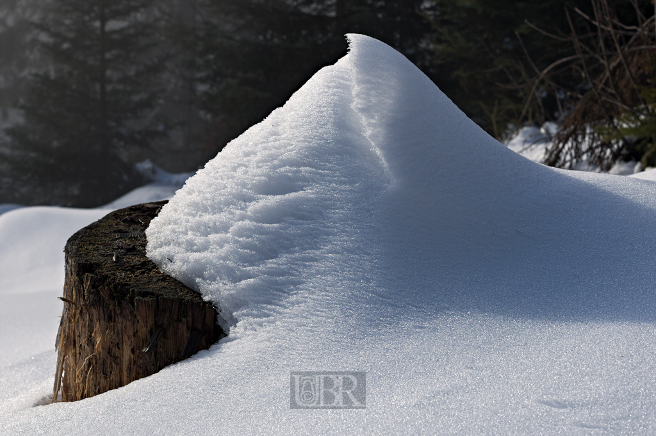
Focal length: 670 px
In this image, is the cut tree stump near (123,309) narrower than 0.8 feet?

No.

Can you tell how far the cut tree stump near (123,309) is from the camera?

About 4.2 feet.

